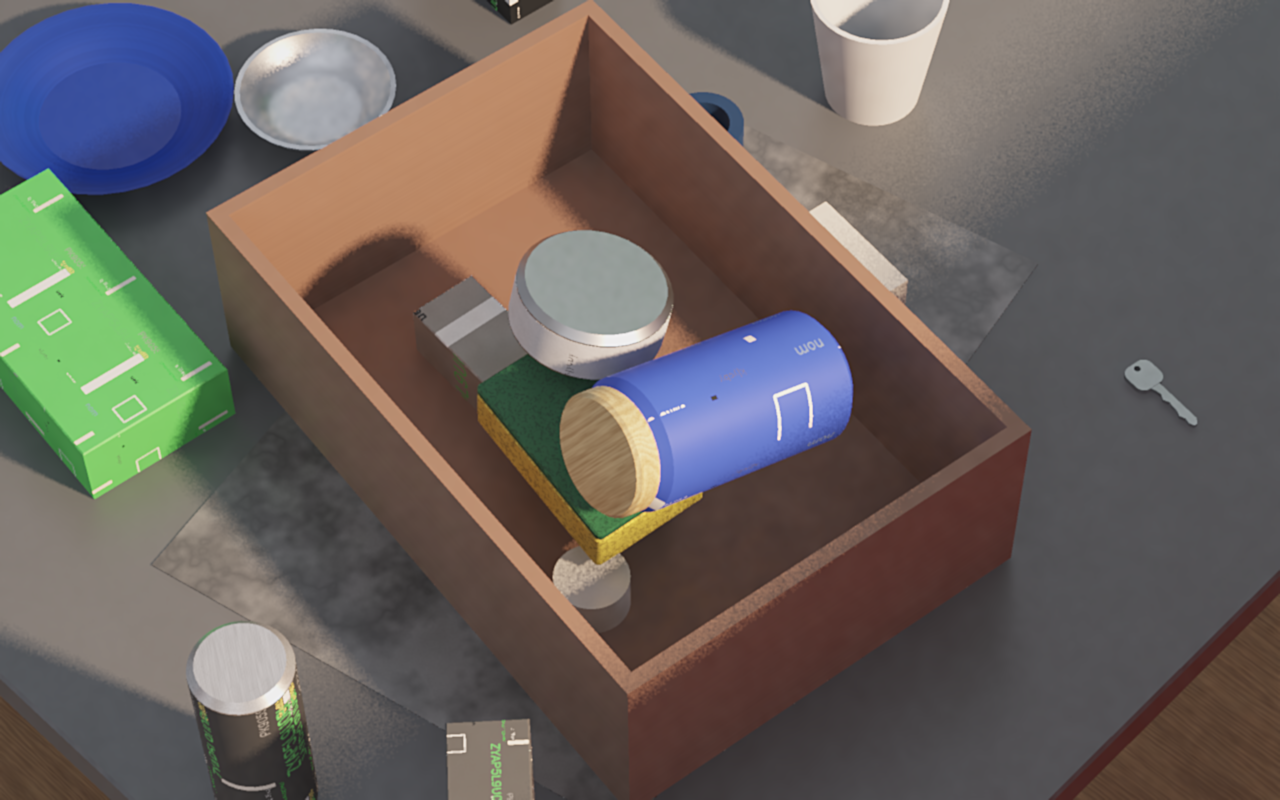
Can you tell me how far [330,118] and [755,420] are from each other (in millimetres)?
423

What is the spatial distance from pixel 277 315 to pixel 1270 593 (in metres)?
0.560

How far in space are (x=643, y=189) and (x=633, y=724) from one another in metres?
0.411

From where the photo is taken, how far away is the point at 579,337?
1649 millimetres

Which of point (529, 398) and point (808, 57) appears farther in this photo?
point (808, 57)

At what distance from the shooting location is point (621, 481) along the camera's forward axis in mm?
1589

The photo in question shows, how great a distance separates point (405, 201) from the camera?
1.806 meters

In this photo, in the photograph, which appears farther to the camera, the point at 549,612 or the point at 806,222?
the point at 806,222

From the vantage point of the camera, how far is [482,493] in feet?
5.723

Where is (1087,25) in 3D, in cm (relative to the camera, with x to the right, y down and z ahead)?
(27.7, -23.1, 195.3)

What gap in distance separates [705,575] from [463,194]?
0.285 m

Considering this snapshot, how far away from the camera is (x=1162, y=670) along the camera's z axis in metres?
1.679

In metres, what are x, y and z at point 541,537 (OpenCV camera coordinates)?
(-0.054, 0.075, 1.727)

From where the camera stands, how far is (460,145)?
1803mm

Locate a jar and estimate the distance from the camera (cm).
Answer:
(706, 414), 159.5 cm

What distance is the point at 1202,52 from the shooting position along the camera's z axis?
1.939 meters

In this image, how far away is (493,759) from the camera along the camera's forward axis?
1.454 m

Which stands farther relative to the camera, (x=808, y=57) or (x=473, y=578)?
(x=808, y=57)
